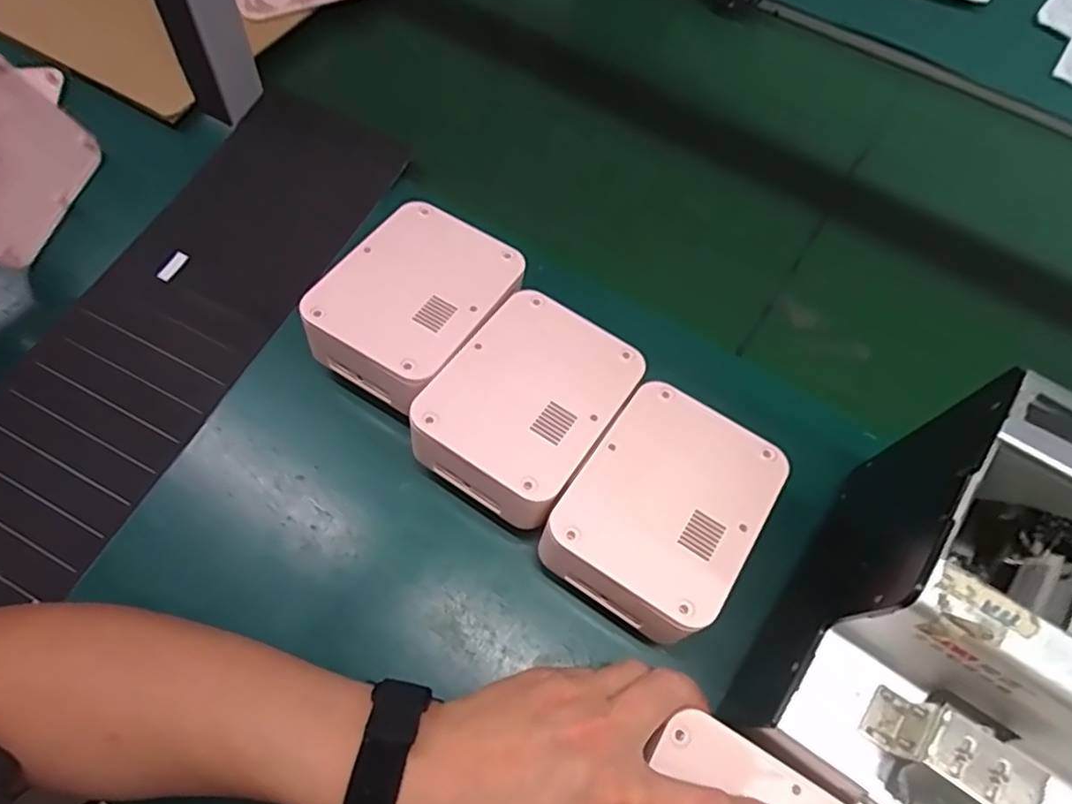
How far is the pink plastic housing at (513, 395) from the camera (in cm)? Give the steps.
Endpoints: (578, 314), (458, 488)
True size: about 13.2 cm
Size in the image = sqrt((578 - 458)^2 + (488 - 314)^2) = 211 px
Focal length: about 630 px
Distance = focal length * true size / size in the image = 630 * 13.2 / 211 = 39.4 cm
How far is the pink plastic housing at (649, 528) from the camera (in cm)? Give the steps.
Endpoints: (722, 416), (606, 610)
True size: about 13.3 cm
Size in the image = sqrt((722 - 606)^2 + (610 - 416)^2) = 226 px
Distance = focal length * true size / size in the image = 630 * 13.3 / 226 = 37.1 cm
